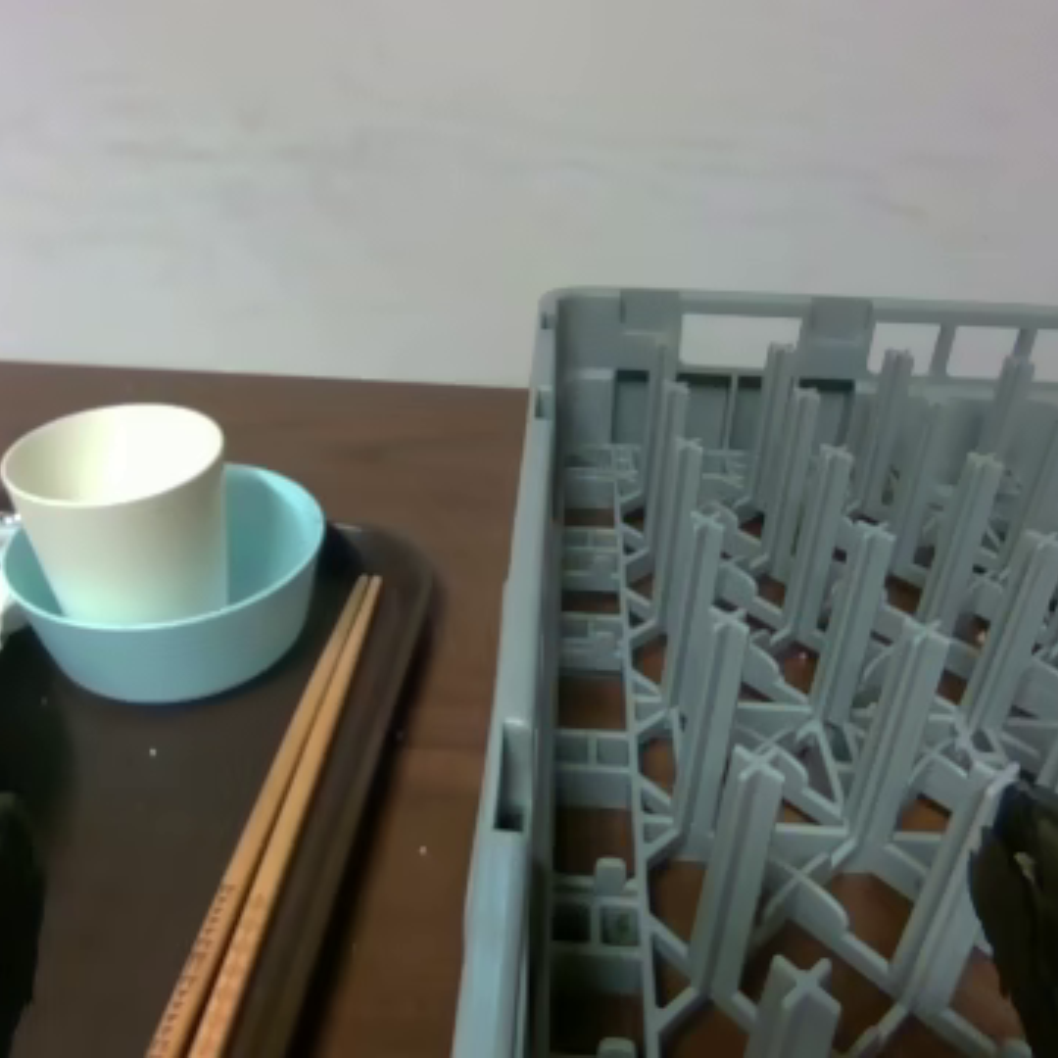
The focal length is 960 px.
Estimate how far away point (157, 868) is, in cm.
28.7
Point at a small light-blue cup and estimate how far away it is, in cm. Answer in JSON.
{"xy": [160, 662], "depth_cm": 33.4}
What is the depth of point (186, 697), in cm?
34.8
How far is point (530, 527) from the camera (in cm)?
27.5
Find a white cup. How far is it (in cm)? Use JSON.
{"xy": [113, 471], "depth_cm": 36.0}
